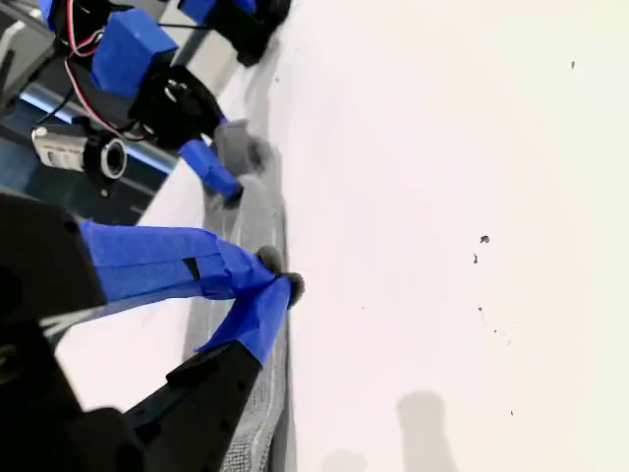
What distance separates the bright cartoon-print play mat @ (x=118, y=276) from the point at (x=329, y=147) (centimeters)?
Not visible.
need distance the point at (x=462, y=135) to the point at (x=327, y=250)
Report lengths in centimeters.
10.0 cm.
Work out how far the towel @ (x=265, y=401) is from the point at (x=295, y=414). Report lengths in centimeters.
1.6 cm.
